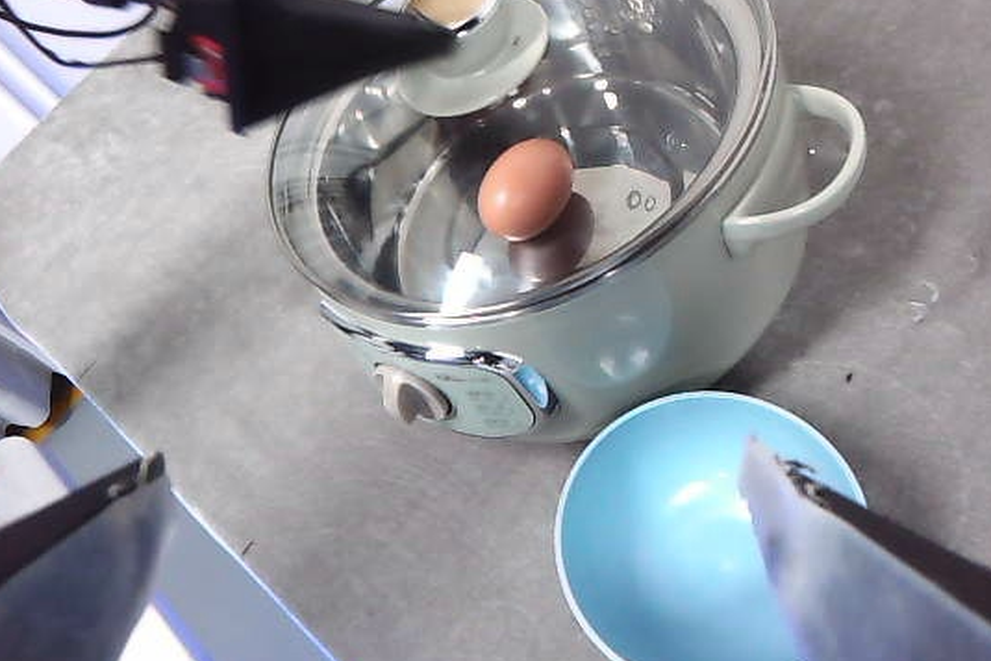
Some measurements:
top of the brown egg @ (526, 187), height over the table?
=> 9.1 cm.
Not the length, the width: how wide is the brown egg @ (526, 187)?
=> 4.2 cm.
